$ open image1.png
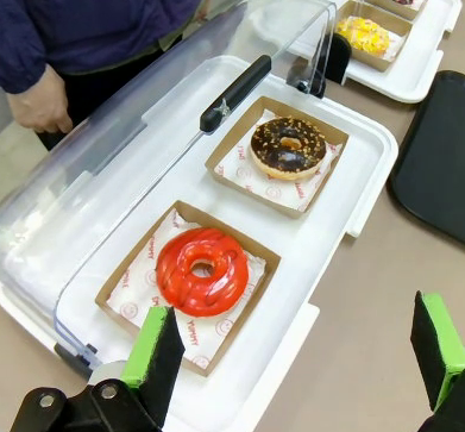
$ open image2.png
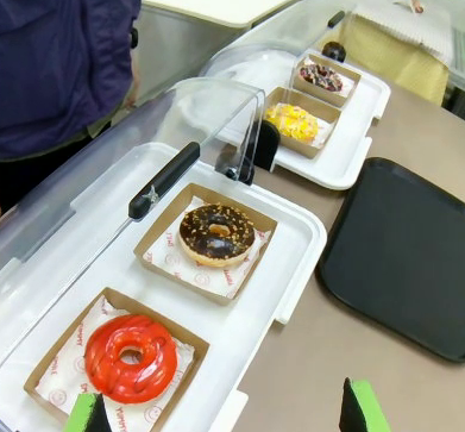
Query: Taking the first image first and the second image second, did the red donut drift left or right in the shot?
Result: left
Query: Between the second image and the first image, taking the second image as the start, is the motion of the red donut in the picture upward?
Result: yes
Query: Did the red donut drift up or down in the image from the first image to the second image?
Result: down
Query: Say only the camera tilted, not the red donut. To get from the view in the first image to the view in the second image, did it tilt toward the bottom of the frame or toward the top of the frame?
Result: toward the top of the frame
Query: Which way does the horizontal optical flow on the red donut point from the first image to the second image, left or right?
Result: left
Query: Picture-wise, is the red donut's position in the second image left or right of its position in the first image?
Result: left
